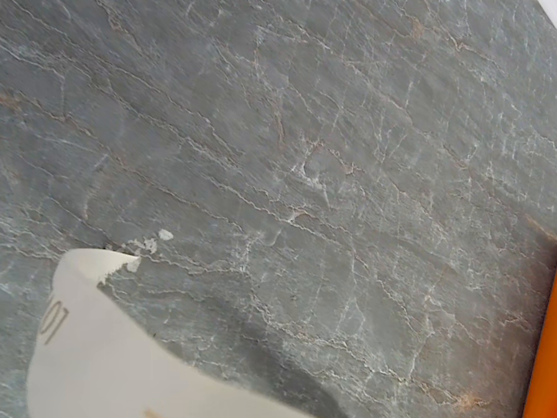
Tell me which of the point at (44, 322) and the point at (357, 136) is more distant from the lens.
the point at (357, 136)

